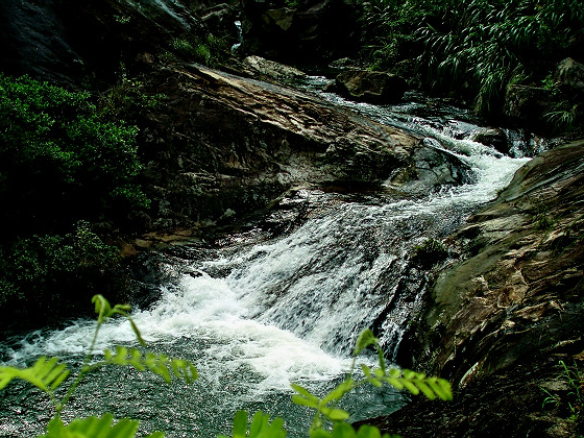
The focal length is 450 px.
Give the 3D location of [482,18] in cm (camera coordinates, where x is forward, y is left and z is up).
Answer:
(1311, -548, 579)

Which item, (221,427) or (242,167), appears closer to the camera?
(221,427)

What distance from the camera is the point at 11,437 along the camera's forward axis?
3194 mm

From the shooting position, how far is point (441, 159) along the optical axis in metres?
8.34

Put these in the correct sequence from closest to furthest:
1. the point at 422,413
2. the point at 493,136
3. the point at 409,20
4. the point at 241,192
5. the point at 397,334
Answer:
the point at 422,413 < the point at 397,334 < the point at 241,192 < the point at 493,136 < the point at 409,20

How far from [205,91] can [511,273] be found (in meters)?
6.46

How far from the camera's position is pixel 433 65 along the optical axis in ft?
44.7

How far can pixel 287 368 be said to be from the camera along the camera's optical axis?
4282 mm

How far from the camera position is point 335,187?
25.6 ft

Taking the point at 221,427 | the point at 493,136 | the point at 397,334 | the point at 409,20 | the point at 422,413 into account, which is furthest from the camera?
the point at 409,20

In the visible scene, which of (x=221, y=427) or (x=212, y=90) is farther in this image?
(x=212, y=90)

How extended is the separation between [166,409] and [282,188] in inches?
189

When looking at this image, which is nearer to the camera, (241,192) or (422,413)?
(422,413)

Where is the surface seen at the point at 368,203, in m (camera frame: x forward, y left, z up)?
(7.03, -1.19, 0.24)

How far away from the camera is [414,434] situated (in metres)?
2.31

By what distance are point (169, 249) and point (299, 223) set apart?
2011 mm

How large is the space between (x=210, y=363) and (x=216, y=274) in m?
2.05

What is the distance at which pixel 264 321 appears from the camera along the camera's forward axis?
17.6ft

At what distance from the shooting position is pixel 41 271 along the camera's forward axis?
17.1 feet

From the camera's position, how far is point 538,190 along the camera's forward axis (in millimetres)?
5547

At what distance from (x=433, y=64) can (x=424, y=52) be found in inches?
31.2

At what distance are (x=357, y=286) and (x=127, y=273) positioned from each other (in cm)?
311

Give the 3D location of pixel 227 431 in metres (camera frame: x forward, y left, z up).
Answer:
(3.34, 0.48, -1.58)
